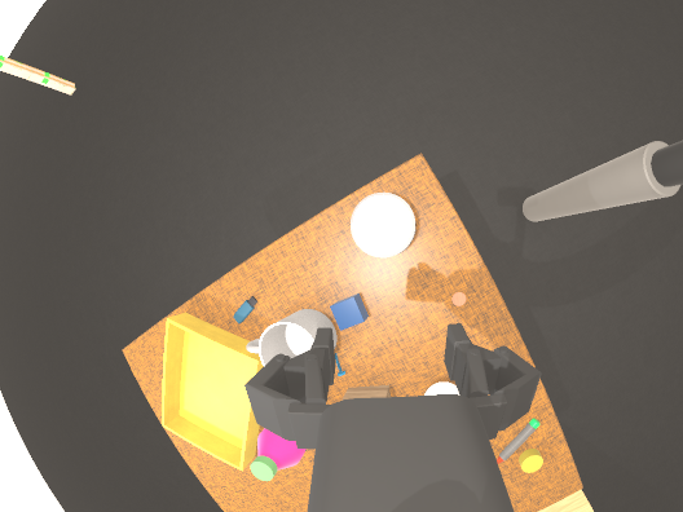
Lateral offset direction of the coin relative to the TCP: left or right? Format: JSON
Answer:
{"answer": "right"}
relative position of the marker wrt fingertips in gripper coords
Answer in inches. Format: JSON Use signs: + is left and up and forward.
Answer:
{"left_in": -8.4, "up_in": -11.9, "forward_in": 5.9}
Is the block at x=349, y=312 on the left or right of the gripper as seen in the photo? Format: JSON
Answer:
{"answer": "left"}
